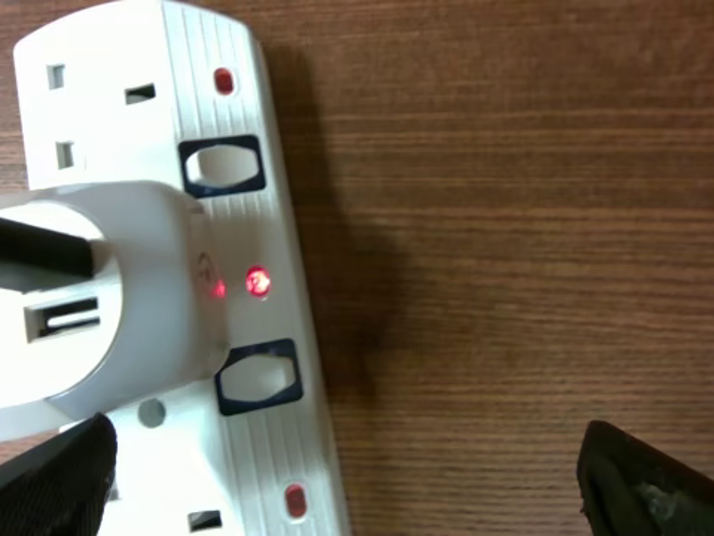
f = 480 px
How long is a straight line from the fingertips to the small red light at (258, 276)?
I estimate 4.7 centimetres.
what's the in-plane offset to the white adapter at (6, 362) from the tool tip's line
Needs 6.2 centimetres left and 1.9 centimetres up to point at the white adapter at (6, 362).
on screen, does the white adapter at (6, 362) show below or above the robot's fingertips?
The white adapter at (6, 362) appears above the robot's fingertips in the image.
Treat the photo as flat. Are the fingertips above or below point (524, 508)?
In the photo, the fingertips are above point (524, 508).
